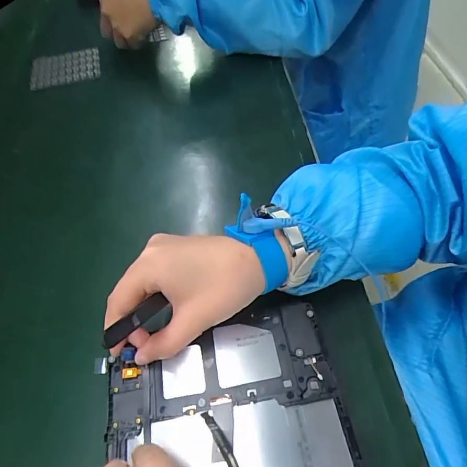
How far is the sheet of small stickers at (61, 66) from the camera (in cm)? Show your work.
Edge pixels: (30, 76), (100, 62)
Real size ≈ 10.4 cm
Size in the image = sqrt((100 - 30)^2 + (76 - 62)^2) = 71 px
Focal length ≈ 360 px
Distance from the camera = focal length * real size / size in the image = 360 * 10.4 / 71 = 52.7 cm
